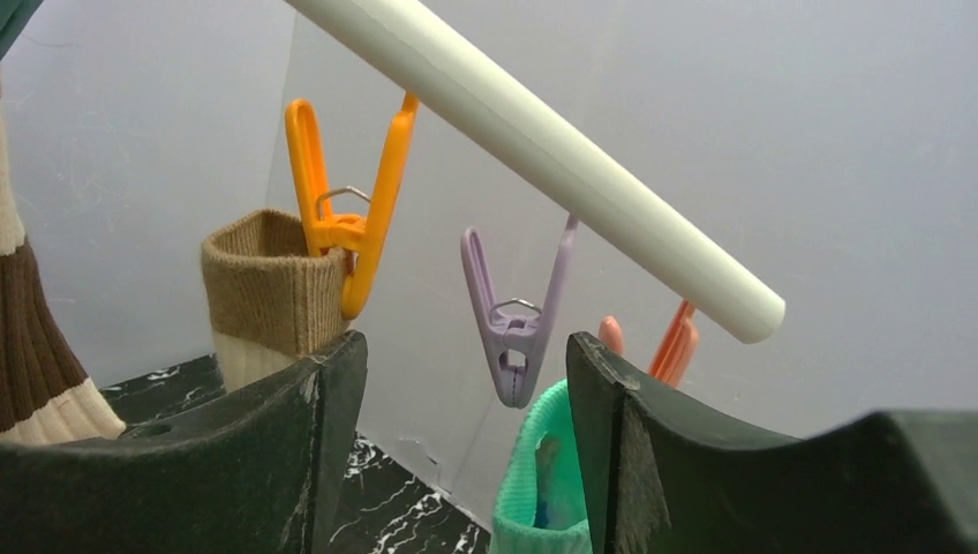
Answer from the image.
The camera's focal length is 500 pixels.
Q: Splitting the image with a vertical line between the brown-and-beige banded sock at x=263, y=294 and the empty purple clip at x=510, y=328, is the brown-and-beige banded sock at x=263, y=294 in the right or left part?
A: left
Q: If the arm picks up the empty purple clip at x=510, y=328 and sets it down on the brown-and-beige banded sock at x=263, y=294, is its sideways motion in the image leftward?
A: yes
